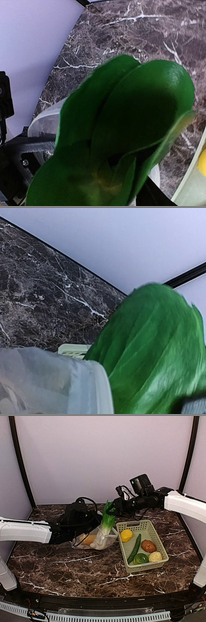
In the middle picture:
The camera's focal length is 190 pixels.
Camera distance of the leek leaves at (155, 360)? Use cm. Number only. 9.5
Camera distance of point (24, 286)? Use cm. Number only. 35.4
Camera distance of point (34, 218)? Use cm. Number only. 41.9
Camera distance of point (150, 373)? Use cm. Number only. 9.3
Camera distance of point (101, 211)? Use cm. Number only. 44.0
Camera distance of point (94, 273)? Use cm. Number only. 65.0
